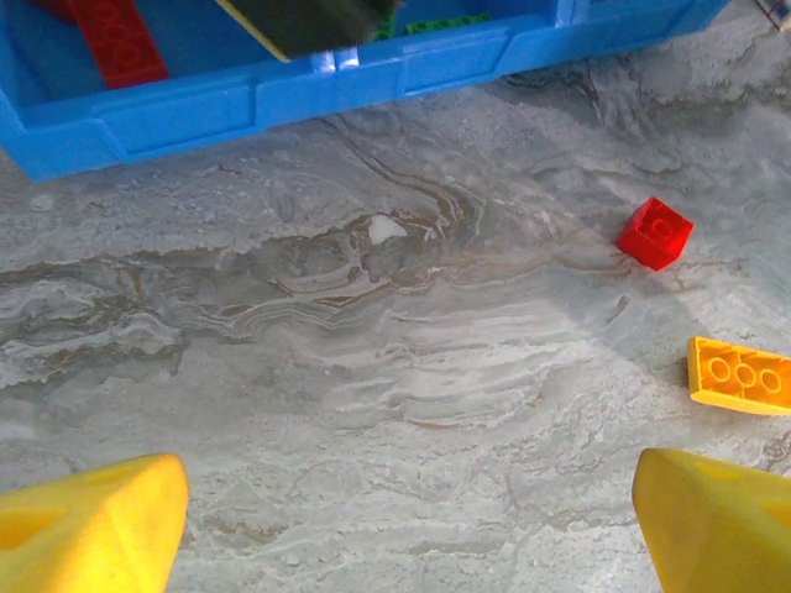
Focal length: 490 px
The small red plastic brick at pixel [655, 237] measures 36 mm across.
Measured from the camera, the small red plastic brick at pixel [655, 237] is 291 mm away.
